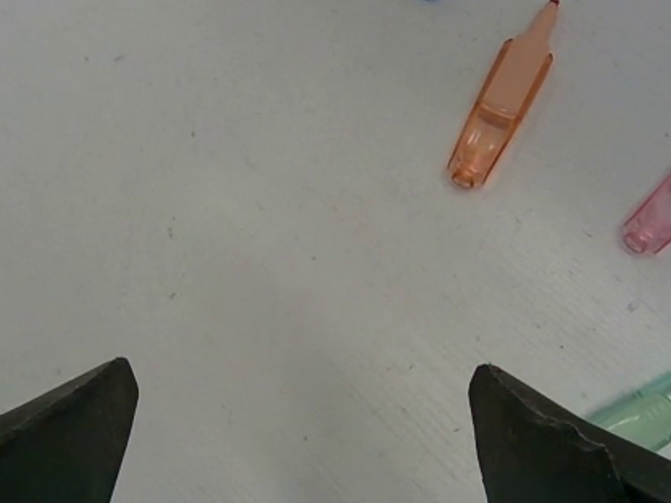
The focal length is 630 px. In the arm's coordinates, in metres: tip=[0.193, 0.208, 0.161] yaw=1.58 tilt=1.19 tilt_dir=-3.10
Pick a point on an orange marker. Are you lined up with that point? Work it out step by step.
Orange marker: pixel (518, 71)
Where the gripper would land if lowered straight down: (341, 440)
Offset right in the image ≈ 0.091 m
Offset up in the image ≈ 0.179 m
Image right, in the arm's axes = (cos(yaw), sin(yaw)) = (cos(1.58), sin(1.58)) = (-0.009, 1.000)
Image up, in the arm's axes = (-sin(yaw), cos(yaw)) = (-1.000, -0.009)
Move = offset right · image right + offset up · image up = 0.091 · (-0.009, 1.000) + 0.179 · (-1.000, -0.009) = (-0.180, 0.089) m
Target = tip + move = (0.193, 0.208) + (-0.180, 0.089) = (0.013, 0.297) m
Distance to move = √((-0.180)² + 0.089²) = 0.201 m
Lined up (within 0.02 m)? 0.201 ≥ 0.02, so no
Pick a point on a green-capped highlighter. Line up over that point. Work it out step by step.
Green-capped highlighter: pixel (658, 411)
Where the gripper would land if lowered straight down: (341, 440)
Offset right in the image ≈ 0.136 m
Offset up in the image ≈ 0.010 m
Image right, in the arm's axes = (cos(yaw), sin(yaw)) = (cos(1.58), sin(1.58)) = (-0.009, 1.000)
Image up, in the arm's axes = (-sin(yaw), cos(yaw)) = (-1.000, -0.009)
Move = offset right · image right + offset up · image up = 0.136 · (-0.009, 1.000) + 0.010 · (-1.000, -0.009) = (-0.011, 0.136) m
Target = tip + move = (0.193, 0.208) + (-0.011, 0.136) = (0.182, 0.344) m
Distance to move = √((-0.011)² + 0.136²) = 0.136 m
Lined up to begin with (within 0.02 m)? 0.136 ≥ 0.02, so no
